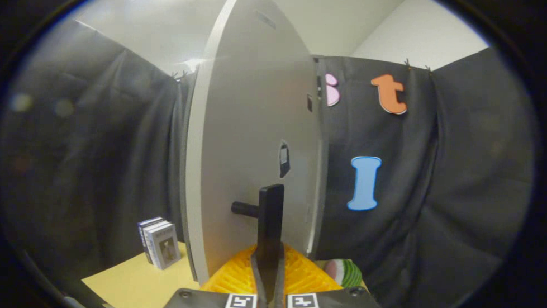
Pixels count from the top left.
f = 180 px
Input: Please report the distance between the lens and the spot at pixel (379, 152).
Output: 805 mm
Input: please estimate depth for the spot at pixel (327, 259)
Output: 857 mm
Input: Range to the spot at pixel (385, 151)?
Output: 796 mm
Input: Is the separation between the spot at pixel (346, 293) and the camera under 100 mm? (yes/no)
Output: Yes
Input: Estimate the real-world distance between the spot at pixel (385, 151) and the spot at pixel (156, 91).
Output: 1326 mm
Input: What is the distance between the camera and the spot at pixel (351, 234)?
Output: 829 mm
